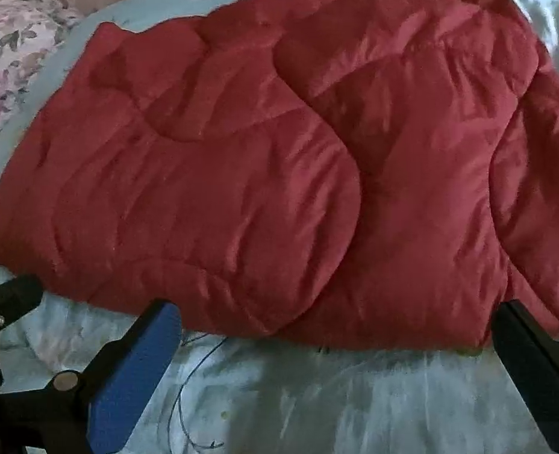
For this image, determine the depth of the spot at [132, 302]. 218 millimeters
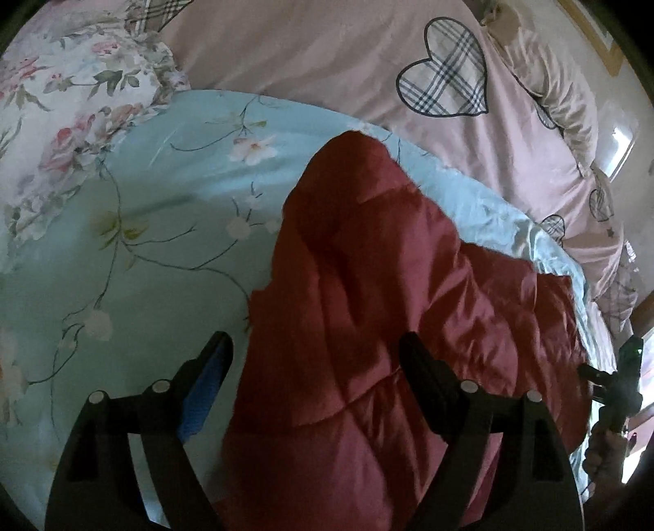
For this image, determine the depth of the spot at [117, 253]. 186 millimeters
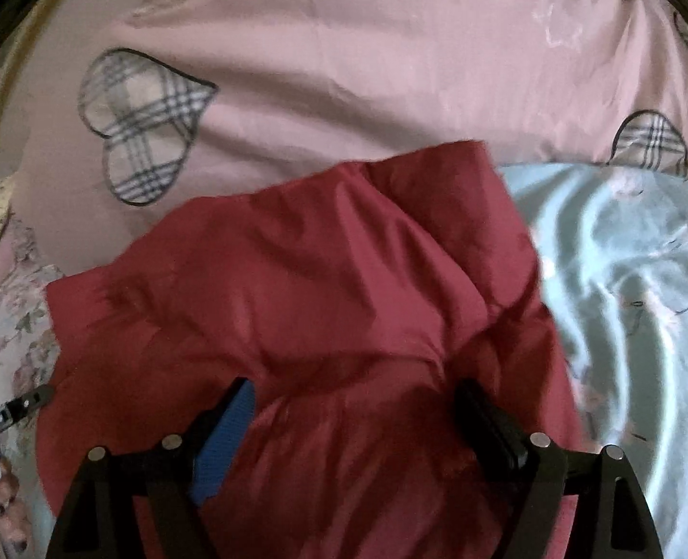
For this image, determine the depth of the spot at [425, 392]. 106 millimeters
